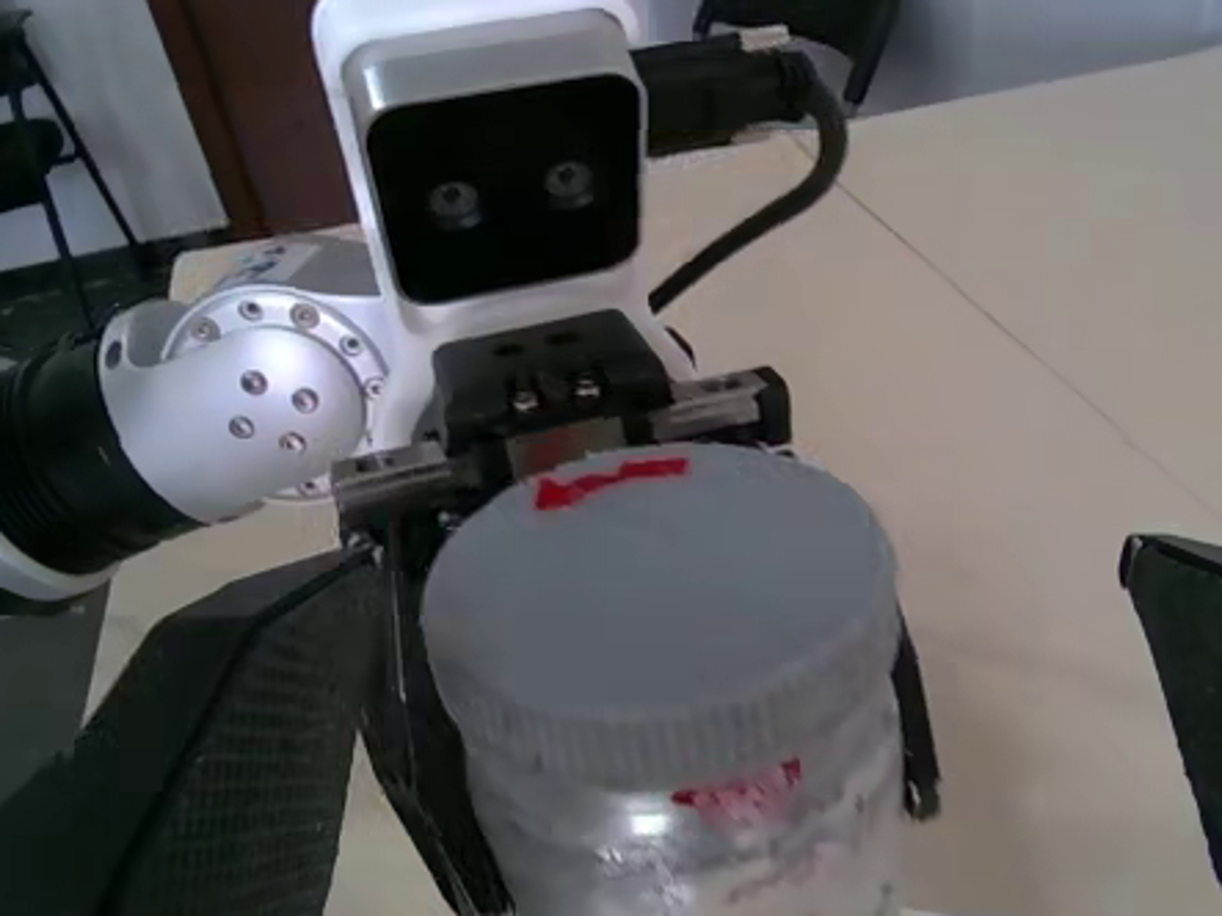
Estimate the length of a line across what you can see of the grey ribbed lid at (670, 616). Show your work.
Actual size ≈ 4.0 cm
Edges: (428, 644), (894, 592)
Apparent size = √((894 − 428)² + (644 − 592)²) = 469 px
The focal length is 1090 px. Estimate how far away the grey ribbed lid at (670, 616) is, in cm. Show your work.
Depth = focal length × actual size ÷ apparent size = 1090 × 4.0 ÷ 469 = 9.3 cm
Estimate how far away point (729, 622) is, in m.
0.09
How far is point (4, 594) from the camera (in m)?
0.27
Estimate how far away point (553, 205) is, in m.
0.17
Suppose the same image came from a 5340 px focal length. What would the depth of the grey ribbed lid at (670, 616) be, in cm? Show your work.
Depth = focal length × actual size ÷ apparent size = 5340 × 4.0 ÷ 469 = 45.5 cm
